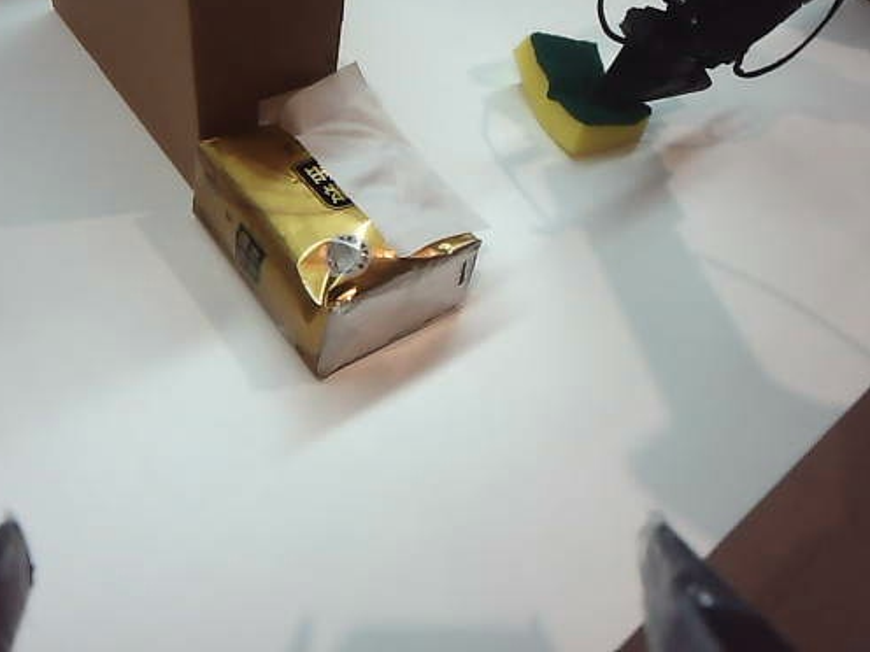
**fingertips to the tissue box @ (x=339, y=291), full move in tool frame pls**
left by 2.7 centimeters, then down by 12.7 centimeters, then forward by 25.1 centimeters

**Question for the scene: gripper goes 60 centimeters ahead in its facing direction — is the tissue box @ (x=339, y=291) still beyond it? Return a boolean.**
false

